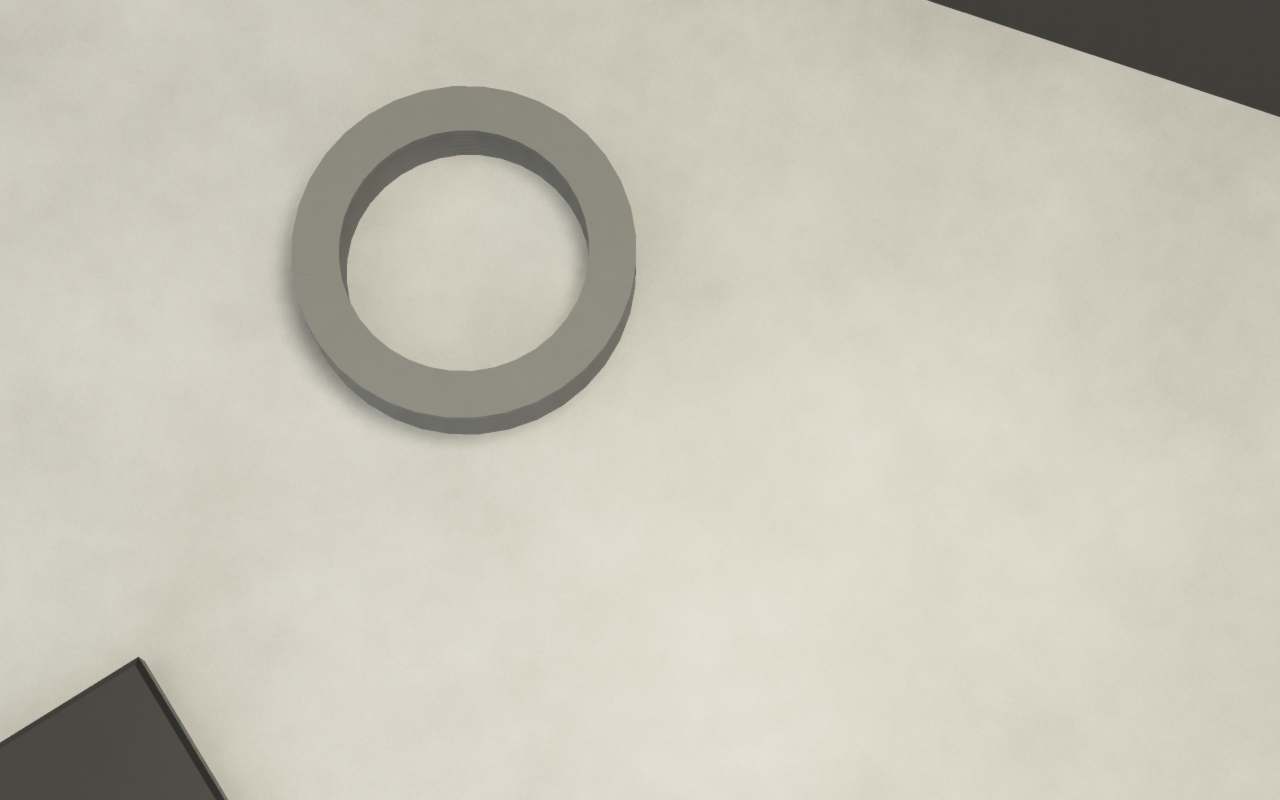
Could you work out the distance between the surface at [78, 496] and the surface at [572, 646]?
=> roughly 15.8 cm
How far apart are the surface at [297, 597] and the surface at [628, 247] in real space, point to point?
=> roughly 14.6 cm
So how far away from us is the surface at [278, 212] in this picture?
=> roughly 82.4 cm
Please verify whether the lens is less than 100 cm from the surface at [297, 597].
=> yes
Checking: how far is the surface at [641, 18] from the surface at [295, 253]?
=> roughly 13.7 cm
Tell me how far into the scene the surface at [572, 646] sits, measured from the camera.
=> roughly 79.4 cm
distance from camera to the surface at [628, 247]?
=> roughly 79.7 cm
